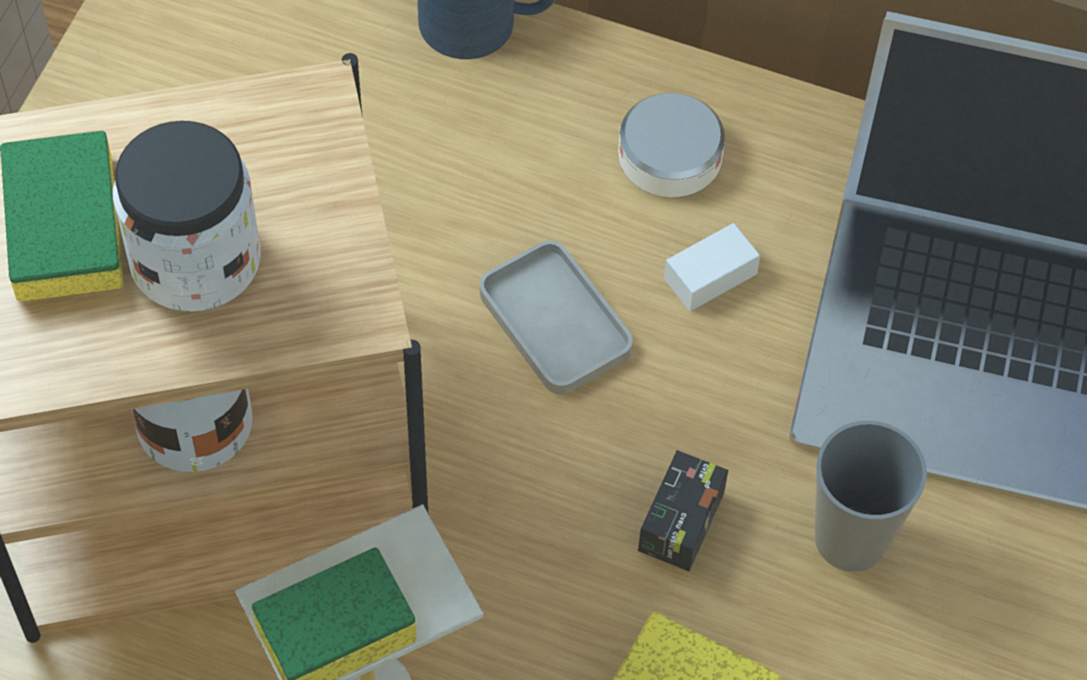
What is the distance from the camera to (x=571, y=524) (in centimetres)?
184.2

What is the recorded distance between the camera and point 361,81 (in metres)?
2.042

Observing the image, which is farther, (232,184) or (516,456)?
(516,456)

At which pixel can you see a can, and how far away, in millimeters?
[671,144], 1974 millimeters

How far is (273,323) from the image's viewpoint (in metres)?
1.551

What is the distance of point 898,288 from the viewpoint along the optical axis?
193.7cm

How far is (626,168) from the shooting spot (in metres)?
1.987

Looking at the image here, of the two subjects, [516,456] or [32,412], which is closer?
[32,412]

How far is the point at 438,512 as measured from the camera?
1.845 metres

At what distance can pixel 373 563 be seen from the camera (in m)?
1.602

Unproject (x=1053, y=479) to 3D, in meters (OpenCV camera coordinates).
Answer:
(0.385, 0.106, 1.855)

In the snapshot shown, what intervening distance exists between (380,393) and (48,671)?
0.326 metres

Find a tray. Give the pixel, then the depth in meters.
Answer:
[555, 317], 1.928 meters

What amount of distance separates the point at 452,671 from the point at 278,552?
0.514 ft

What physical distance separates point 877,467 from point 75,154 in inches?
24.66

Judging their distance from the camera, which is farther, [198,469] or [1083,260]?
[1083,260]

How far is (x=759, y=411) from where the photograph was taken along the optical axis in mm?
1893

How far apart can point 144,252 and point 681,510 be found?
49.5 cm

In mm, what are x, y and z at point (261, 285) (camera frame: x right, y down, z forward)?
(-180, -35, 1565)
